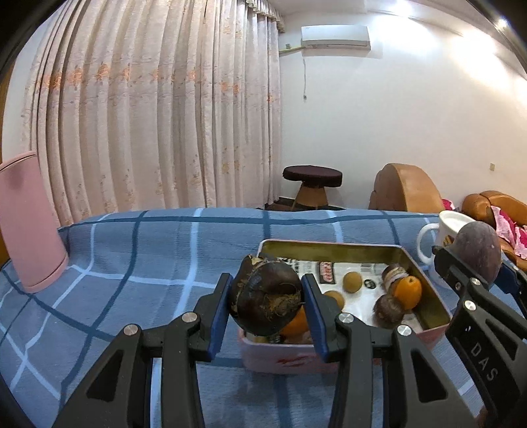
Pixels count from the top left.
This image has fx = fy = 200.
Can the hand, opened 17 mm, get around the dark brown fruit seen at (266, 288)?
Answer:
No.
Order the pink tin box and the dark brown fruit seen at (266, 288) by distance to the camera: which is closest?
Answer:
The dark brown fruit.
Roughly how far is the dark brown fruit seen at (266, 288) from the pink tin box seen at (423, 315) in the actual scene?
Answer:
206 mm.
